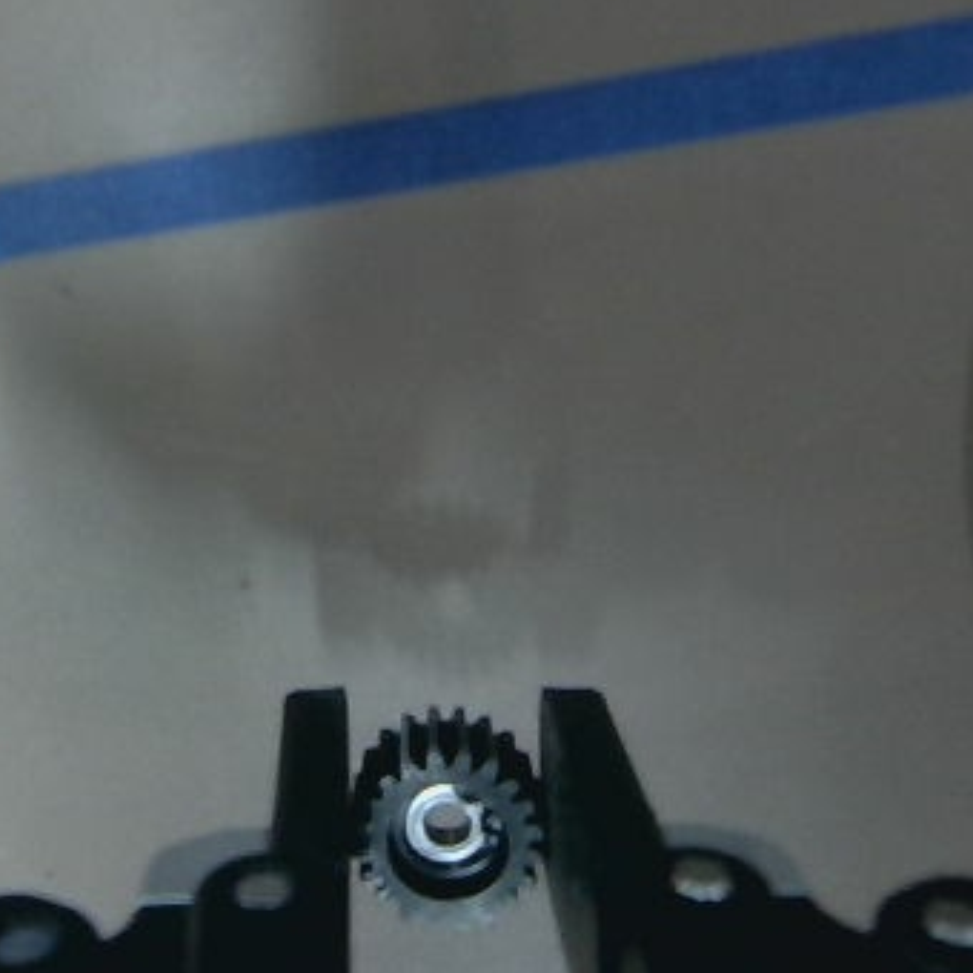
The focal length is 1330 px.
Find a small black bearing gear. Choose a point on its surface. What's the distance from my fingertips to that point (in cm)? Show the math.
Where the fingertips would meet: at (442, 773), depth ~ 16.0 cm
Small black bearing gear: at (450, 822), depth ~ 15.4 cm
Forward = object depth - fingertip depth = 15.4 - 16.0 = -0.6 cm
Right of the fingertips ~ 0.0 cm
Down from the fingertips ~ 0.4 cm
Total distance = sqrt(forward**2 + right**2 + down**2) = sqrt((-0.6)**2 + 0.0**2 + 0.4**2) = 0.7 cm
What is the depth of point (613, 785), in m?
0.133
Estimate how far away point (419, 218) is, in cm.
16.9
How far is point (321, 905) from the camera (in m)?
0.111
